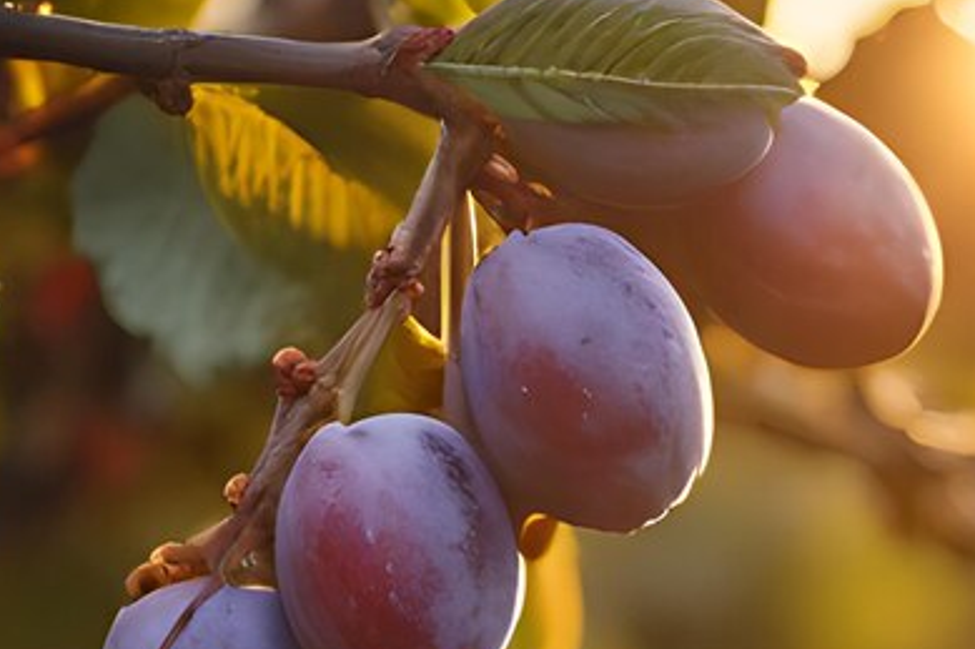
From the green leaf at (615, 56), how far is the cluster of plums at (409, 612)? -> 0.09m
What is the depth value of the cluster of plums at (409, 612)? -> 0.48m
